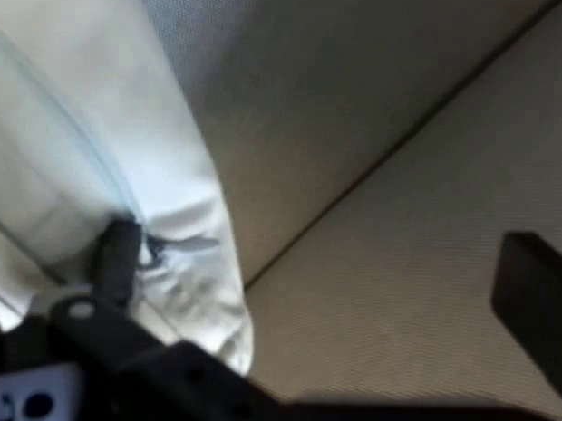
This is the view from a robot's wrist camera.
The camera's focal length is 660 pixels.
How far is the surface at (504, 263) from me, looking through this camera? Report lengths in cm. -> 16.5 cm.
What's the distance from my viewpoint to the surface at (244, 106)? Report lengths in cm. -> 34.6 cm.
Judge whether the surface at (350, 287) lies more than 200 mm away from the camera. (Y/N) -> Y.
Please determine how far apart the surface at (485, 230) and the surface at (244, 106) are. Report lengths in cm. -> 13.2 cm.
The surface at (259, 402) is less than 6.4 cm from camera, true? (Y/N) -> N.
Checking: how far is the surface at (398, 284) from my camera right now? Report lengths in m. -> 0.320 m.
